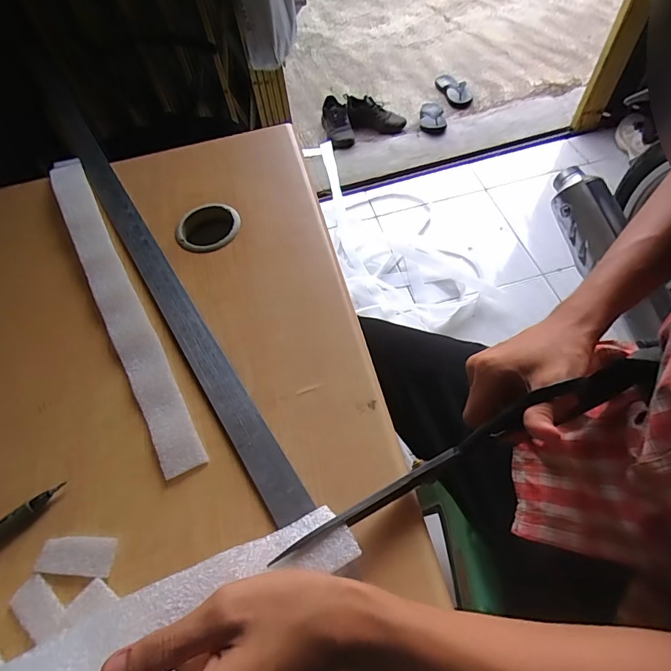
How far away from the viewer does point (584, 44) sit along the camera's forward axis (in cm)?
193.4

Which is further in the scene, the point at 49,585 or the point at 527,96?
the point at 527,96

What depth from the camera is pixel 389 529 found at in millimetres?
292

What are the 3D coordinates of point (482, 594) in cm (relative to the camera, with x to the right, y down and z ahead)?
(15.9, 28.1, 46.2)

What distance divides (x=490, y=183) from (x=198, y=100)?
0.990 metres

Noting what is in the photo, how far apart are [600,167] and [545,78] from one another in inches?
22.81

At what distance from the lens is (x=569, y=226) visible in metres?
0.884

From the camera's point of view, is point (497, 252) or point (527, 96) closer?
point (497, 252)

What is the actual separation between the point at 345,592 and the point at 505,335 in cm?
106.3

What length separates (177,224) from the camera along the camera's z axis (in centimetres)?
44.9

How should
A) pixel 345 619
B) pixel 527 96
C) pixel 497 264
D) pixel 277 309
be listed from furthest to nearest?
1. pixel 527 96
2. pixel 497 264
3. pixel 277 309
4. pixel 345 619

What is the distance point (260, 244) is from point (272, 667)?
0.345 metres

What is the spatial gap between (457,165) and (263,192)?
1261mm

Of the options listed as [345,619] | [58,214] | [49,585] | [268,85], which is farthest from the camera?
[268,85]

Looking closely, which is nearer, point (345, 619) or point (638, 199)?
point (345, 619)

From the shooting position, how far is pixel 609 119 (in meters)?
1.533

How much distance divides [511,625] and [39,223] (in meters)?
0.549

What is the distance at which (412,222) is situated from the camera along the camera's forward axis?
4.580 ft

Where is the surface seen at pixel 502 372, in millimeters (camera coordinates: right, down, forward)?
(120, 27, 308)

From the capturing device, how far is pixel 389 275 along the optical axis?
1.296 meters

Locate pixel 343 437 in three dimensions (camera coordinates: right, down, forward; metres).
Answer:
(0.006, 0.078, 0.327)

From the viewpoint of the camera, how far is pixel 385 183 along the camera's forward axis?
151.9 centimetres

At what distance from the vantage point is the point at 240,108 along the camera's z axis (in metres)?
1.095
